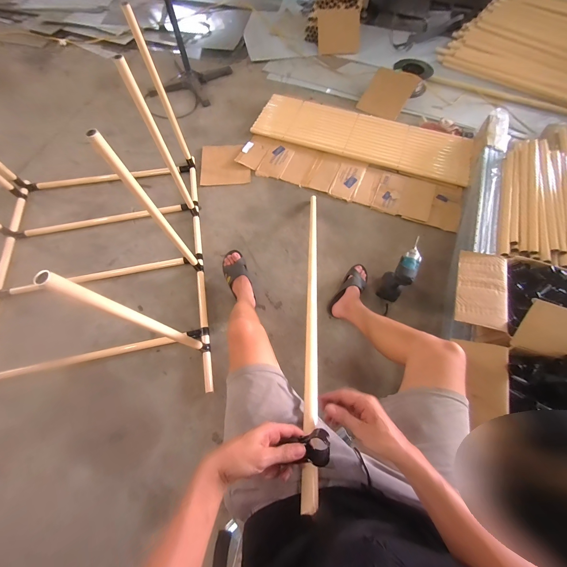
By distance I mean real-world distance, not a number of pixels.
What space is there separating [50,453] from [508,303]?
1.510 m

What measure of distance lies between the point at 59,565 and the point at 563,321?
1596 millimetres

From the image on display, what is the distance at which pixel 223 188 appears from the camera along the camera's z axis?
1322 mm

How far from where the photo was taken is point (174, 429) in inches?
34.50

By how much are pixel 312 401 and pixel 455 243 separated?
1.045m

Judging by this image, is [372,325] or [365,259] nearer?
[372,325]

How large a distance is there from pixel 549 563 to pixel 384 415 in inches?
24.73

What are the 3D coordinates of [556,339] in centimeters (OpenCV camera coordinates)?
(74.6, 15.2, 71.5)

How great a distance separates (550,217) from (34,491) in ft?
6.680

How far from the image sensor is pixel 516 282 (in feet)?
2.643

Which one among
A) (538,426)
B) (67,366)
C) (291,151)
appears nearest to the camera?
(538,426)

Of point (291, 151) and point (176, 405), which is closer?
point (176, 405)

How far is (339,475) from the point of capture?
442mm

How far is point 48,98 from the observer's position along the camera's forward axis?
62.65 inches

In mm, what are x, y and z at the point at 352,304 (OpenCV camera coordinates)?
(260, 77, 983)

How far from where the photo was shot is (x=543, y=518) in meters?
0.616

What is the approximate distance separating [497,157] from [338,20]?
1.344 meters

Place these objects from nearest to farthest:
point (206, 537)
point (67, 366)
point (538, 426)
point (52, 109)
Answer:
point (206, 537)
point (538, 426)
point (67, 366)
point (52, 109)

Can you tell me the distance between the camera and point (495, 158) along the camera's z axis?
1191 millimetres

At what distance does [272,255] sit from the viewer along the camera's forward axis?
1178 mm

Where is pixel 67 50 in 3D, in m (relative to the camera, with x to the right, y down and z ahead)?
(-1.547, -1.668, 1.871)

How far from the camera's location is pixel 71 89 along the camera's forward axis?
162.7cm

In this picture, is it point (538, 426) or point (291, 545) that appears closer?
point (291, 545)
